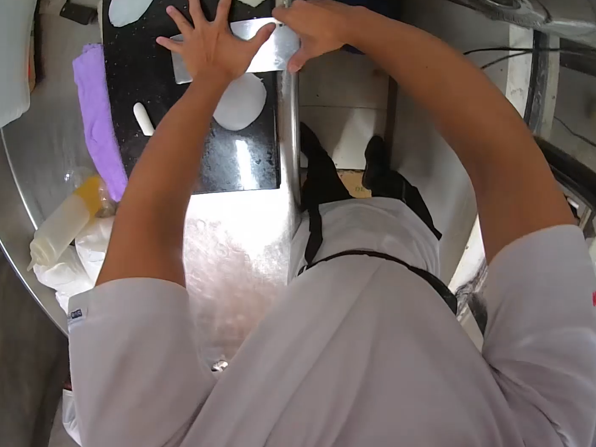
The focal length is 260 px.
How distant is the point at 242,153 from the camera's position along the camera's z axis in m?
0.435

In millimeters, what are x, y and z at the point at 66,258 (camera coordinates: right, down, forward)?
(-648, 83, 509)

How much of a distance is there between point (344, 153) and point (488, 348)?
4.101 ft

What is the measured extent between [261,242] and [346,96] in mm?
819

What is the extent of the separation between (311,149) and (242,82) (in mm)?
888

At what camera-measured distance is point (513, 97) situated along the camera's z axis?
0.378 m

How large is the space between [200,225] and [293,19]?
17.45 inches

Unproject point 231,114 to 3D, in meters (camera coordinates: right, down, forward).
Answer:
(-0.108, -0.178, 0.389)

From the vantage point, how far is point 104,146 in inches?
15.71

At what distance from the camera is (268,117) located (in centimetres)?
40.3

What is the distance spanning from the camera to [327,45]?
0.282 m

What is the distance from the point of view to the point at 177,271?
20.1cm

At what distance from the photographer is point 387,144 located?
1223 mm

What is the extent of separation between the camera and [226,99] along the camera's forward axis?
1.229 ft

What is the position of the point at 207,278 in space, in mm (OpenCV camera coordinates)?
(-230, 137, 627)

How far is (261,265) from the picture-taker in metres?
0.616
